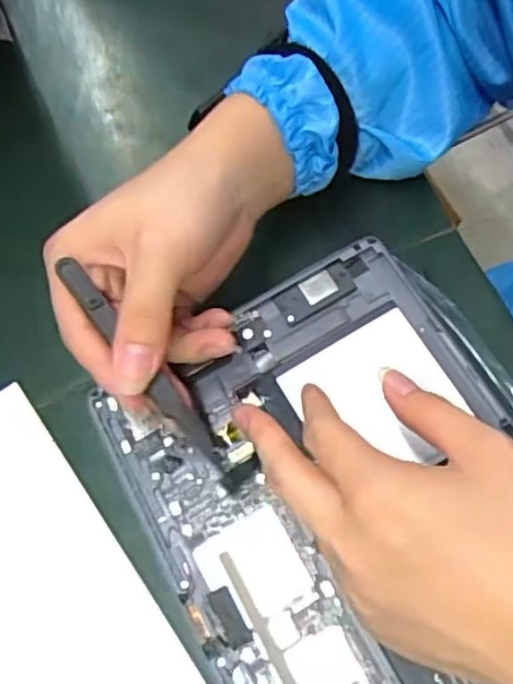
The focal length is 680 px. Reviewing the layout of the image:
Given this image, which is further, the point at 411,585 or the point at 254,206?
the point at 254,206

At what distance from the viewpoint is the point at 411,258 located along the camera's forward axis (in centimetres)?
37.3

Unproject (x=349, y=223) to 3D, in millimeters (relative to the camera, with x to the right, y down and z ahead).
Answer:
(55, -70, 387)

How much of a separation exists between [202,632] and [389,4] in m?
0.313

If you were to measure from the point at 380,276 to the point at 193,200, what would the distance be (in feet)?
0.358

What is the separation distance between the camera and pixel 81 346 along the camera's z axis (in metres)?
0.292

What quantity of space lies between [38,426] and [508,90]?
32.0cm

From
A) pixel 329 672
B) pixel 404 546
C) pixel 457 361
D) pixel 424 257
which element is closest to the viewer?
pixel 404 546

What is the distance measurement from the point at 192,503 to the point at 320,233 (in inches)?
6.53

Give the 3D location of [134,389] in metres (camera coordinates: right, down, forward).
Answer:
(-0.047, 0.017, 0.277)

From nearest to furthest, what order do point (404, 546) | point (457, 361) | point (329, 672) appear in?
point (404, 546)
point (329, 672)
point (457, 361)

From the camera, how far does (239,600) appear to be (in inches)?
11.87

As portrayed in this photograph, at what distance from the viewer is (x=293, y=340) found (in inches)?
13.32

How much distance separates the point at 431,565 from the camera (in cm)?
22.9

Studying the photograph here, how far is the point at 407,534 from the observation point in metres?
0.231

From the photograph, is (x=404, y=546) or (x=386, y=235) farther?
(x=386, y=235)

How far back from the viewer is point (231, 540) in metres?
0.310

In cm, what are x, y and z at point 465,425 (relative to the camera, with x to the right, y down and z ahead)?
(8.2, 3.2, 25.9)

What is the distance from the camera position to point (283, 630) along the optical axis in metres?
0.296

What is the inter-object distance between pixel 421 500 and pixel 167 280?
13.3 cm

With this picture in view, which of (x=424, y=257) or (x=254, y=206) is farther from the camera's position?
(x=424, y=257)

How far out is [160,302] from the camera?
282 millimetres

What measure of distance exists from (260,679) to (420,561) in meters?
0.103
